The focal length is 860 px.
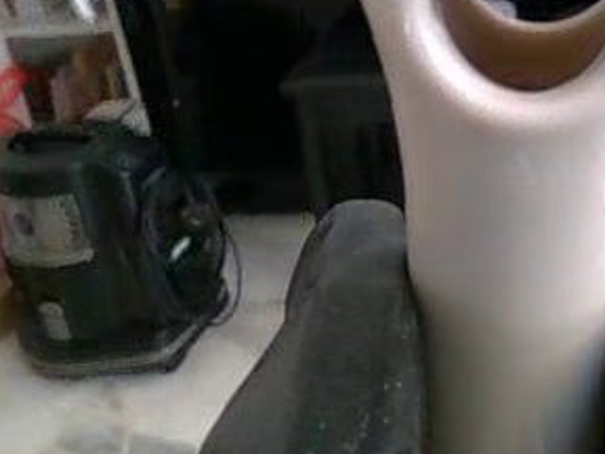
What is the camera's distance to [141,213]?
1.367 m

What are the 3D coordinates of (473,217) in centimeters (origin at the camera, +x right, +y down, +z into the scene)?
(1.4, -0.1, 6.7)

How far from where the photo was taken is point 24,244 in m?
1.408

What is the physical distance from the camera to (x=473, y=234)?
0.068m

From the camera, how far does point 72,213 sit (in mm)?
1371

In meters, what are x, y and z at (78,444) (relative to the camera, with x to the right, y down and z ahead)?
(-0.326, 0.323, 1.357)

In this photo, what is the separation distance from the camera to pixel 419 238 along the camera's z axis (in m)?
0.073

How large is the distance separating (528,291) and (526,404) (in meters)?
0.013

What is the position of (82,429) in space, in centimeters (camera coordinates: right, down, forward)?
(-32.7, 30.8, 138.6)

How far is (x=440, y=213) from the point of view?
69 mm

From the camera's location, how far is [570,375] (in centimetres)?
7.4

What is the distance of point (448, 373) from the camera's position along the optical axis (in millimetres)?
77

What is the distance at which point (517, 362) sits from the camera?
73 mm
